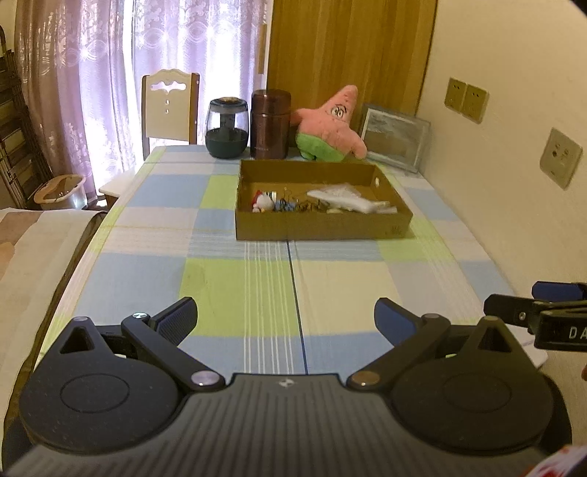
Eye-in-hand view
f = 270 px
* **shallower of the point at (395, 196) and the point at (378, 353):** point at (378, 353)
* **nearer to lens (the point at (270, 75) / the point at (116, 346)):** point at (116, 346)
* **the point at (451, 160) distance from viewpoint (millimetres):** 645
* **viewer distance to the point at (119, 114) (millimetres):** 1363
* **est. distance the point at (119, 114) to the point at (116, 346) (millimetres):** 1795
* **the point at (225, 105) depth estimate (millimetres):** 652
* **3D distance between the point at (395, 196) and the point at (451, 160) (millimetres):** 275
